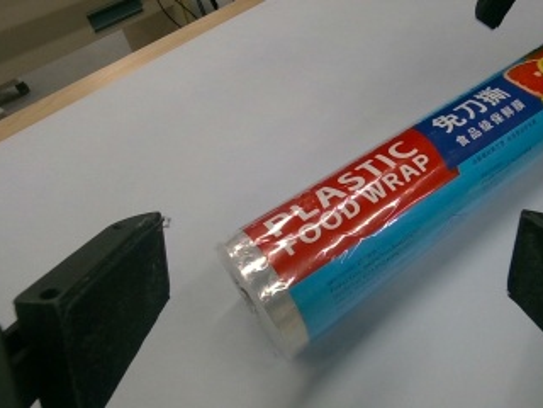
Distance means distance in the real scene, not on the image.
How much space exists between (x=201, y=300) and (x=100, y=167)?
0.532ft

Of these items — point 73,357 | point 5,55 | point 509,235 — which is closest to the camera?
point 73,357

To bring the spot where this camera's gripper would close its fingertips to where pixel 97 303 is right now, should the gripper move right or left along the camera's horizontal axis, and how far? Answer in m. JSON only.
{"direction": "left", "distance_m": 0.049}

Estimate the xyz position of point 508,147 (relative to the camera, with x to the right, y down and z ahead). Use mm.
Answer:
(118, -28, 174)

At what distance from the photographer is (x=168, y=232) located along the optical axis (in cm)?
24.1

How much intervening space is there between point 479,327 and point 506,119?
0.103 meters

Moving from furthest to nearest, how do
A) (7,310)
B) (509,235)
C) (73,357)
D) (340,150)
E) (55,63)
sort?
(55,63), (340,150), (7,310), (509,235), (73,357)

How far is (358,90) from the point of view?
0.318m

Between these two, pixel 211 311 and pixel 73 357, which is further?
pixel 211 311

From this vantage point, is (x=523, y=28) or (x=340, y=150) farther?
(x=523, y=28)

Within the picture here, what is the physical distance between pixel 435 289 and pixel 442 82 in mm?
205

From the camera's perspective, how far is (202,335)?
0.615 feet

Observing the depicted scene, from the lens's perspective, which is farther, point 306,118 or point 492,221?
point 306,118

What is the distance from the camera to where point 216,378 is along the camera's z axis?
0.171m

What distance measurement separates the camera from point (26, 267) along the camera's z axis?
24.1cm

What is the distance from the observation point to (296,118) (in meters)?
0.305

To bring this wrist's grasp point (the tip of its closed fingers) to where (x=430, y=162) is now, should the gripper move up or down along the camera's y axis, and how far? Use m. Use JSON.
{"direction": "up", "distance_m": 0.027}

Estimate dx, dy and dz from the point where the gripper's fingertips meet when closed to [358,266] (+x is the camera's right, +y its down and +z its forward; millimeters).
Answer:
(18, 18, 35)

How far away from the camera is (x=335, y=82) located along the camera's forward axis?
33.5 cm

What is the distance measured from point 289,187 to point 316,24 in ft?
0.902

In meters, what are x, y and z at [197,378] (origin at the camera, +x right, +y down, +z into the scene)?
(-0.034, 0.081, 0.173)

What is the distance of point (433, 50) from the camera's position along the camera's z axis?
346 mm

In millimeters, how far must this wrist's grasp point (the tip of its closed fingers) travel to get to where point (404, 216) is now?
58

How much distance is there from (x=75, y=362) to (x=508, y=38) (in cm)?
42.4

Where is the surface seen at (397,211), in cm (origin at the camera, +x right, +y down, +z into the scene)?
(5.4, 0.3, 15.5)

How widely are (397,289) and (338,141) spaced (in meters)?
0.129

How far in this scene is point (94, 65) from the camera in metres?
1.907
